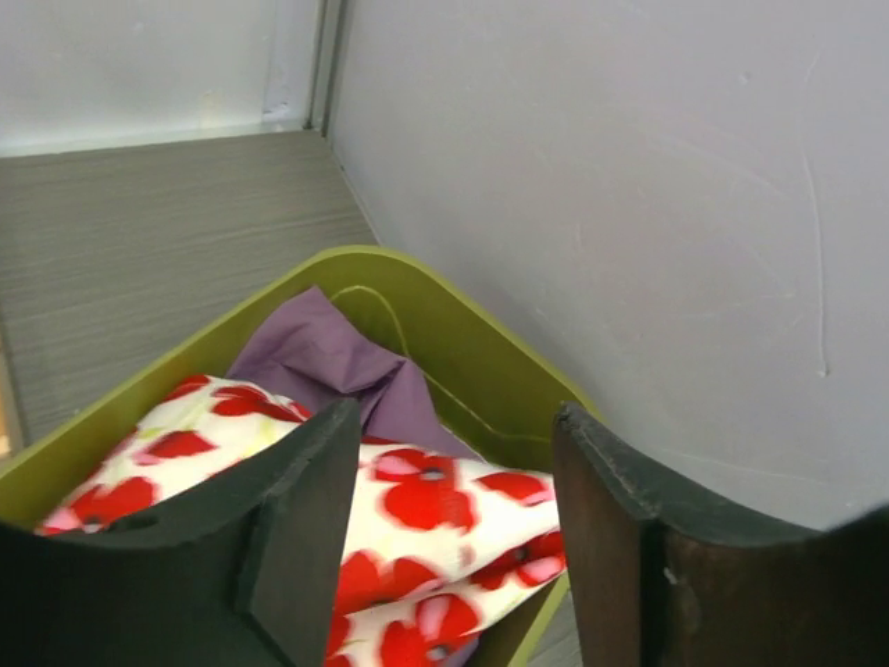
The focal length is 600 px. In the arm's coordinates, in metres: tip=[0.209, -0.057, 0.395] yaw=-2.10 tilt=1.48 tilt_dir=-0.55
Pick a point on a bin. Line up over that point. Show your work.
Bin: pixel (497, 388)
Where the gripper would land: (312, 644)
Offset right in the image ≈ 0.115 m
Offset up in the image ≈ 0.180 m
Image right, in the arm's axes = (cos(yaw), sin(yaw)) = (cos(-2.10), sin(-2.10)) = (-0.505, -0.863)
Image up, in the arm's axes = (-sin(yaw), cos(yaw)) = (0.863, -0.505)
Move = offset right × image right + offset up × image up = 0.115 × (-0.505, -0.863) + 0.180 × (0.863, -0.505) = (0.097, -0.190) m
Target = tip + move = (0.209, -0.057) + (0.097, -0.190) = (0.306, -0.247) m
Distance to move = √(0.097² + (-0.190)²) = 0.213 m
Lined up to begin with (within 0.02 m)? 0.213 ≥ 0.02, so no
